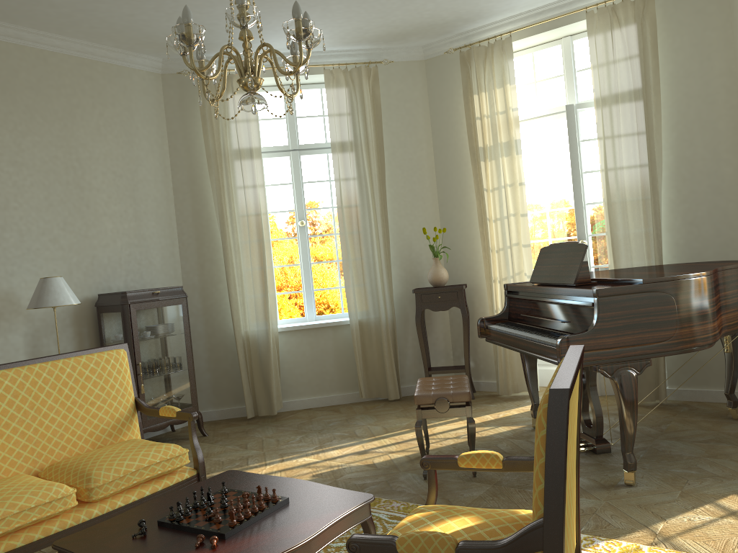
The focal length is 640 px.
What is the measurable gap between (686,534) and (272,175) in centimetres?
510

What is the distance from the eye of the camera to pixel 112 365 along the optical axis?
368 cm

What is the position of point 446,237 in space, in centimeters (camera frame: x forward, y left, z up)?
(671, -81, 41)

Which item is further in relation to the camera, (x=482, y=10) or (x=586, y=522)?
(x=482, y=10)

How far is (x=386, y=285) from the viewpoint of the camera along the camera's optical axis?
651cm

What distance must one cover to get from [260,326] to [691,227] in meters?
3.96

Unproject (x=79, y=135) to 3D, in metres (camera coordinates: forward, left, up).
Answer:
(5.62, 2.54, 1.25)

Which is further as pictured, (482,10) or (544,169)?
(544,169)

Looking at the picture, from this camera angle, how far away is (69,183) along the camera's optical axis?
5516mm

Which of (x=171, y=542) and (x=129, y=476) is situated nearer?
(x=171, y=542)

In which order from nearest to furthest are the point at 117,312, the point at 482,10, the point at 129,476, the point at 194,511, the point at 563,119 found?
the point at 194,511 < the point at 129,476 < the point at 117,312 < the point at 482,10 < the point at 563,119

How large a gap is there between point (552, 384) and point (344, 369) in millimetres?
5160

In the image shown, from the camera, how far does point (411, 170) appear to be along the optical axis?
6.69m

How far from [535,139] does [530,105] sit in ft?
1.13

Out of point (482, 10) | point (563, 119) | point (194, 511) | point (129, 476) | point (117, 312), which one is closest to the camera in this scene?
point (194, 511)

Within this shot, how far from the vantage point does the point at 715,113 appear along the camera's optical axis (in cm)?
515

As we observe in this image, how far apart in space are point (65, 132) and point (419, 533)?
5120 mm

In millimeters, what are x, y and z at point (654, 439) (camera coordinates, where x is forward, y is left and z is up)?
(4478, -1997, -1144)

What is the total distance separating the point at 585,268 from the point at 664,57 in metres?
2.48

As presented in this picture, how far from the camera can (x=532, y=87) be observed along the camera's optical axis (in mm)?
6363

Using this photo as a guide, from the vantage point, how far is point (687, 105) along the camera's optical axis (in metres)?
5.26

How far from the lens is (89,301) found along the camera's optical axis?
559cm

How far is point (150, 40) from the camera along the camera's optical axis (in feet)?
18.8
